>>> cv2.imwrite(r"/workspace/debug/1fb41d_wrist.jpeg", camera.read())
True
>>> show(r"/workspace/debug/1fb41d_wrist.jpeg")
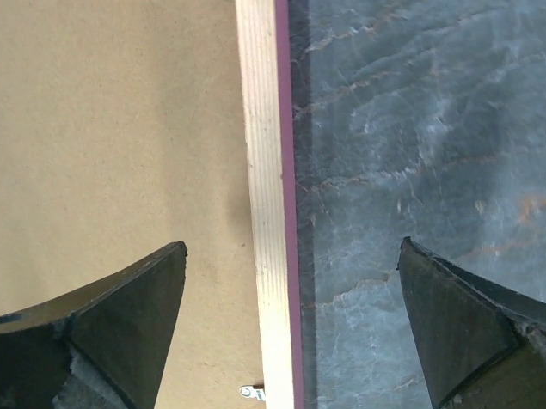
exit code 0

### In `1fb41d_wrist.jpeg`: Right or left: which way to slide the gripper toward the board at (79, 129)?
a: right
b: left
b

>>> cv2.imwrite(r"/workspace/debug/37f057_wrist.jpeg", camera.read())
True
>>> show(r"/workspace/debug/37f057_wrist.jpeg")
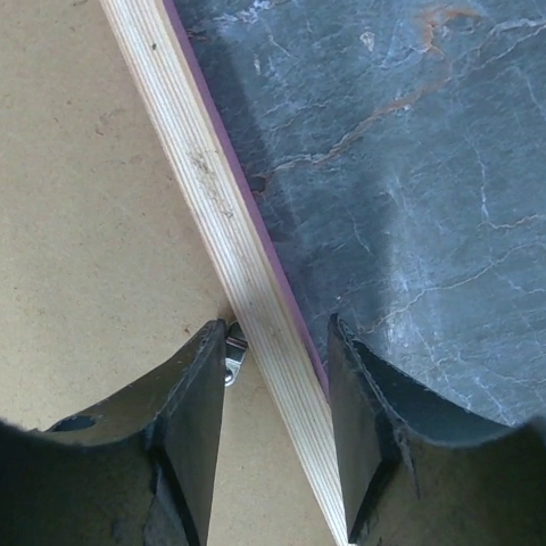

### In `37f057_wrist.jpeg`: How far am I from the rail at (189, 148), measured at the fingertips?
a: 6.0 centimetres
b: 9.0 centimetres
a

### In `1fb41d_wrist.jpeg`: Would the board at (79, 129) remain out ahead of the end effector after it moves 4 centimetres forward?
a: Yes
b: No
a

